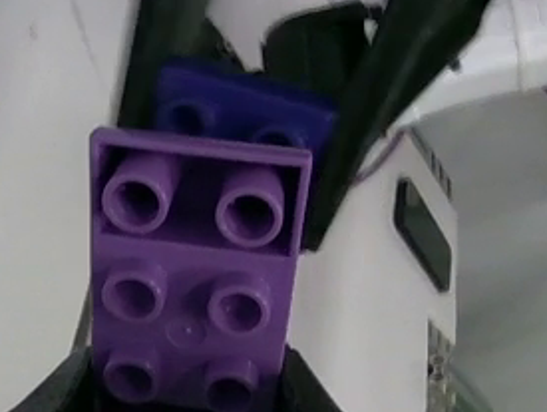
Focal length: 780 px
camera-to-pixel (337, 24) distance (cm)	47
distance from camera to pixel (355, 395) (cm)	71
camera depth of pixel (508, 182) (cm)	115
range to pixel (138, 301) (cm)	11
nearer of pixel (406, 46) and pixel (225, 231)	pixel (225, 231)
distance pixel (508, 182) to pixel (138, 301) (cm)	109
